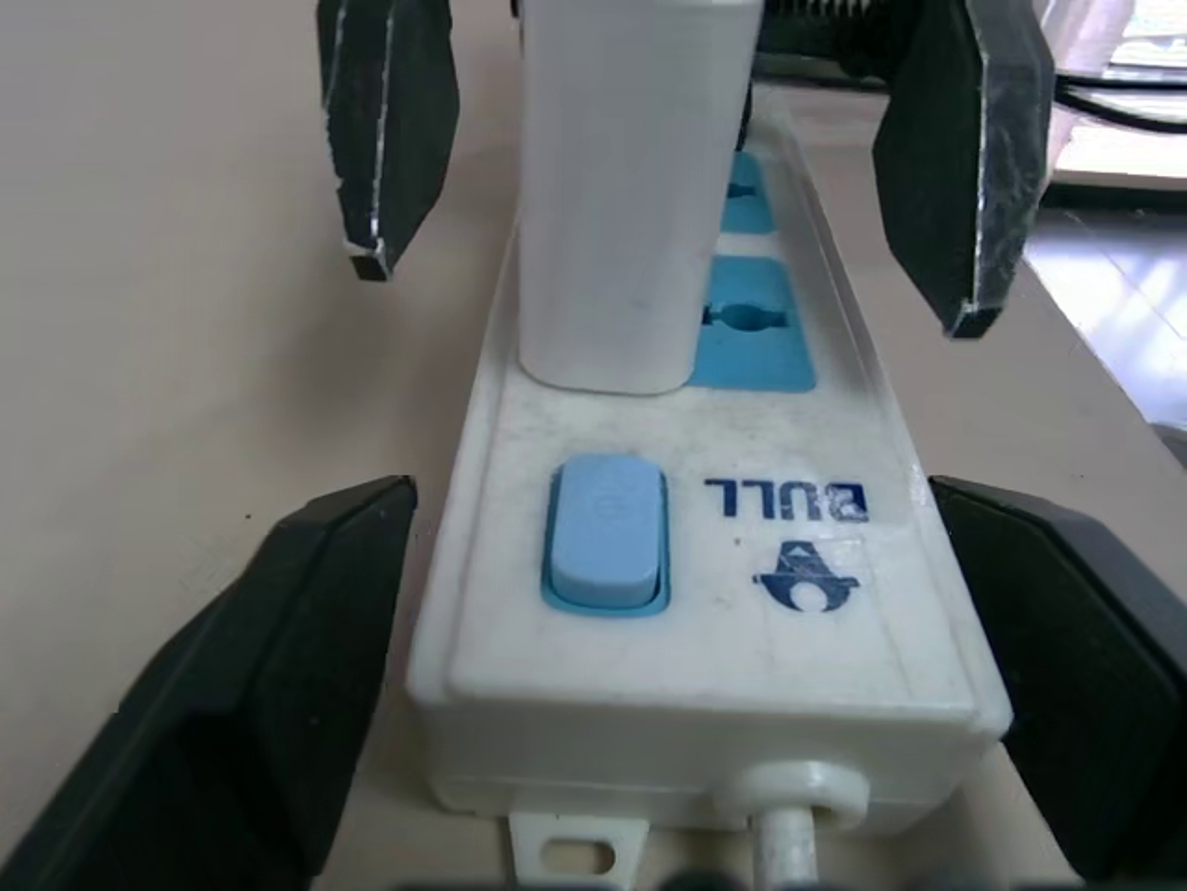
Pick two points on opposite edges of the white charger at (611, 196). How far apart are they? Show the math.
Physical span ≈ 2.4 cm
Endpoints: (520, 196), (724, 198)
Span in the image = √((724 - 520)² + (198 - 196)²) = 204 px
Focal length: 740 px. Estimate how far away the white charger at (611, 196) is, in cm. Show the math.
Distance from the camera = focal length · physical span / span in the image = 740 · 2.4 / 204 = 8.7 cm
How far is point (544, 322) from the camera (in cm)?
9.3
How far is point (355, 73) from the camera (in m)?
0.08
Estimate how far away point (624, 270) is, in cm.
8.7
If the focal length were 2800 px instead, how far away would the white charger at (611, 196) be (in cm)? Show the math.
Distance from the camera = focal length · physical span / span in the image = 2800 · 2.4 / 204 = 32.9 cm
